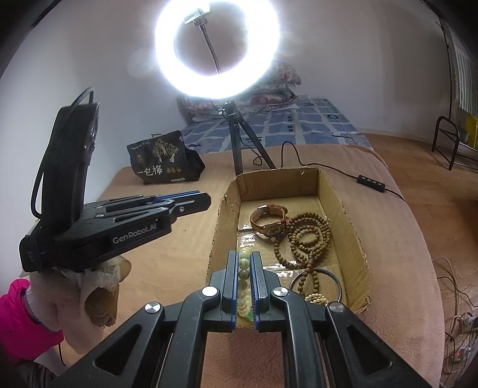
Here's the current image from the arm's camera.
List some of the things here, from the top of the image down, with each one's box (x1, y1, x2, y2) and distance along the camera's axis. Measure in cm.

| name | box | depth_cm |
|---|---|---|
| black tripod | [184, 8, 276, 176] | 34.2 |
| black snack bag | [127, 131, 205, 184] | 47.4 |
| cardboard box | [207, 167, 370, 313] | 34.0 |
| black inline cable controller | [357, 175, 385, 193] | 31.2 |
| brown leather watch | [250, 204, 288, 238] | 27.8 |
| brown wooden bead necklace | [271, 212, 331, 296] | 25.2 |
| pearl bead bracelet | [237, 247, 252, 317] | 10.7 |

